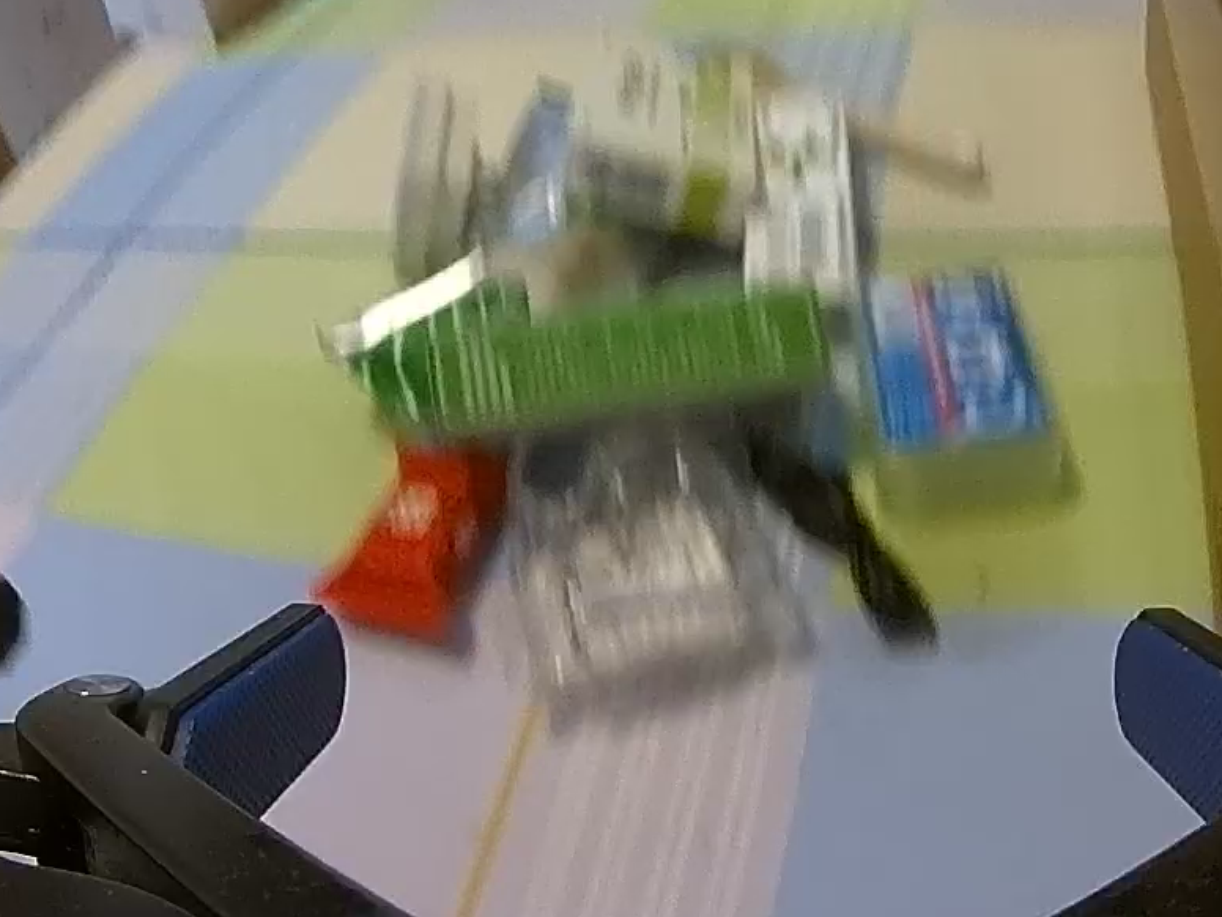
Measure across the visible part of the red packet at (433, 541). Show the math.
Physical span ≈ 3.5 cm
Edges: (373, 516), (480, 562)
Apparent span = √((480 − 373)² + (562 − 516)²) = 116 px
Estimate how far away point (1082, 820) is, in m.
0.265
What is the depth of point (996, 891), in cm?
25.4
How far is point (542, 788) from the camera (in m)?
0.290
